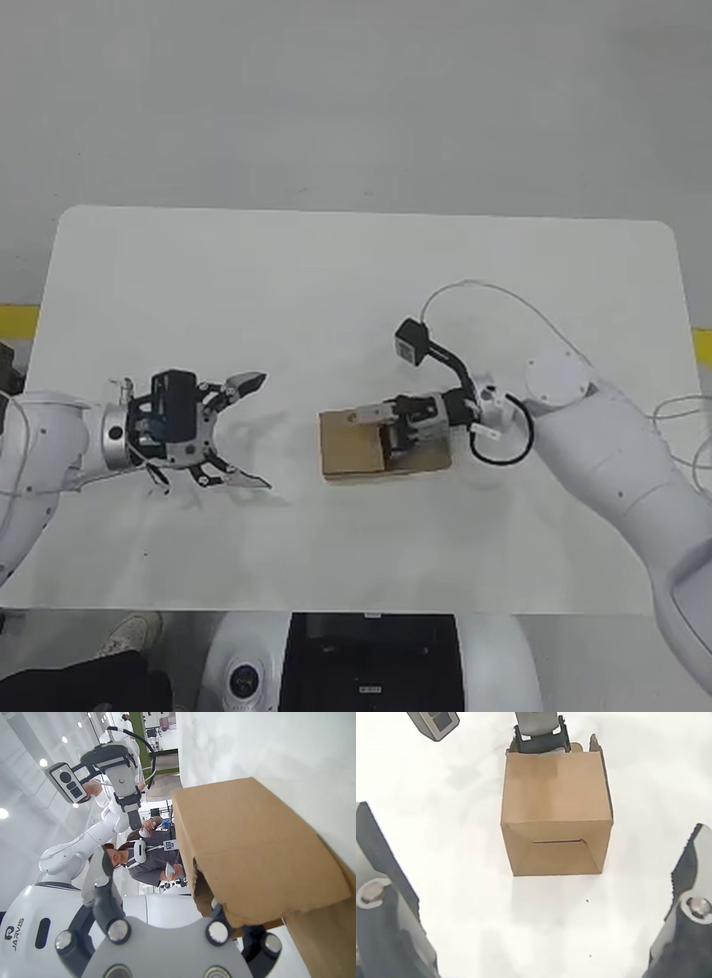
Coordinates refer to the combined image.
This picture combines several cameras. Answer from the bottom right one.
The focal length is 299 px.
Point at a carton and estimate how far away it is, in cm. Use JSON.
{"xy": [557, 789], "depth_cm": 22.9}
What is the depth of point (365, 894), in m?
0.08
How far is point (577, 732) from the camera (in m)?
0.41
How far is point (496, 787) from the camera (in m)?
0.35
